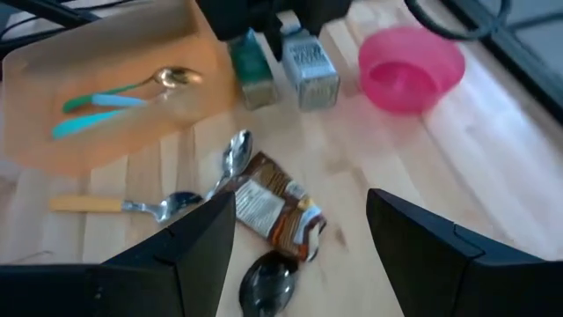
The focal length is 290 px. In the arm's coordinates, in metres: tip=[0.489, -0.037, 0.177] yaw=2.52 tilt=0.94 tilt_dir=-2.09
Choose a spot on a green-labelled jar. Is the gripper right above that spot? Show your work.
Green-labelled jar: at (251, 75)
Spot straight below the gripper: (319, 283)
Error right in the picture ≈ -0.062 m
Error up in the picture ≈ 0.222 m
Picture right, in the arm's axes = (cos(yaw), sin(yaw)) = (cos(2.52), sin(2.52)) = (-0.813, 0.582)
Picture up, in the arm's axes = (-sin(yaw), cos(yaw)) = (-0.582, -0.813)
Move = error right × picture right + error up × picture up = -0.062 × (-0.813, 0.582) + 0.222 × (-0.582, -0.813) = (-0.079, -0.217) m
Goal = tip + move = (0.489, -0.037) + (-0.079, -0.217) = (0.410, -0.254) m
Length of the move = √((-0.079)² + (-0.217)²) = 0.231 m
Lined up (within 0.02 m)? 0.231 ≥ 0.02, so no
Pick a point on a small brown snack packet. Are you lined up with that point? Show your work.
Small brown snack packet: at (281, 210)
Spot straight below the gripper: (319, 283)
Error right in the picture ≈ -0.031 m
Error up in the picture ≈ 0.062 m
Picture right, in the arm's axes = (cos(yaw), sin(yaw)) = (cos(2.52), sin(2.52)) = (-0.813, 0.582)
Picture up, in the arm's axes = (-sin(yaw), cos(yaw)) = (-0.582, -0.813)
Move = error right × picture right + error up × picture up = -0.031 × (-0.813, 0.582) + 0.062 × (-0.582, -0.813) = (-0.011, -0.068) m
Goal = tip + move = (0.489, -0.037) + (-0.011, -0.068) = (0.478, -0.105) m
Length of the move = √((-0.011)² + (-0.068)²) = 0.069 m
Lined up (within 0.02 m)? 0.069 ≥ 0.02, so no
